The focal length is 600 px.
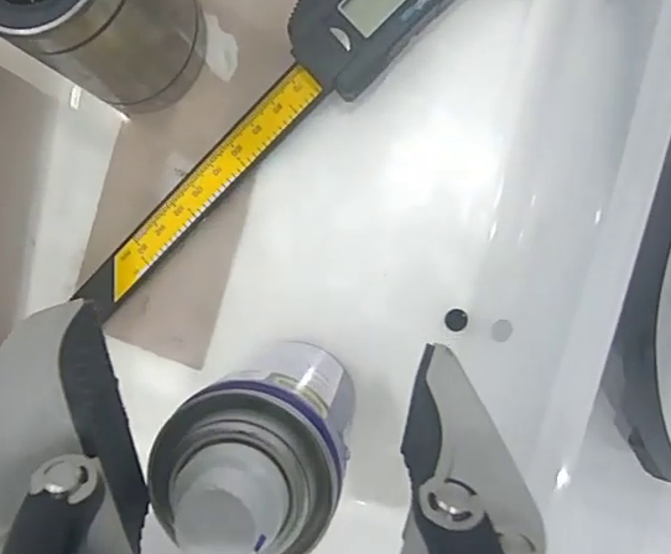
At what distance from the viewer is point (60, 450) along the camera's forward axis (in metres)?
0.10

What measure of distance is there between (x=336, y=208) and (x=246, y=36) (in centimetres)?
7.1

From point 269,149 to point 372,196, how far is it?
4.0 centimetres

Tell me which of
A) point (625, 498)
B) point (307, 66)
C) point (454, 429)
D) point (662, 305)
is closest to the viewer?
point (454, 429)

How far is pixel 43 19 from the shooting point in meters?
0.15

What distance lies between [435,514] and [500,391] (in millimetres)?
125

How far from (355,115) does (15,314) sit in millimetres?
152

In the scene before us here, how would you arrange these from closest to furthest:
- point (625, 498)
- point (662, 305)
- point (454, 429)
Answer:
point (454, 429) < point (662, 305) < point (625, 498)

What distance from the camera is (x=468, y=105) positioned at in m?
0.22

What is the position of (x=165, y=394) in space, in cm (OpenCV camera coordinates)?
(-6.6, 4.6, 22.3)

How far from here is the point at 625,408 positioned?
865 millimetres

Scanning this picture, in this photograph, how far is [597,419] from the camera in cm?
89.4

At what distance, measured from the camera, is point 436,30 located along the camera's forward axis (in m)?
0.22

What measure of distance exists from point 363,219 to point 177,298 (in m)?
0.07

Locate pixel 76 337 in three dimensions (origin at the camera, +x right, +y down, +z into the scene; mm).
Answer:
(-52, 12, 114)

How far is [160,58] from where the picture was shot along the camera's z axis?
0.20 meters

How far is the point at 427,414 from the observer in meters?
0.12

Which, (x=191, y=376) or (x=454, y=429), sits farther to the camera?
(x=191, y=376)

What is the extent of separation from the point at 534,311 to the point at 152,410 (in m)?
0.14

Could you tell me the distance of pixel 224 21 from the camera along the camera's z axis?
8.80 inches

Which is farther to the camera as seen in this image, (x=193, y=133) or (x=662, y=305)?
(x=662, y=305)

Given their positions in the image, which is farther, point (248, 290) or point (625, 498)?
point (625, 498)

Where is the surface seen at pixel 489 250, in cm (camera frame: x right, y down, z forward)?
(5.3, -0.8, 21.5)
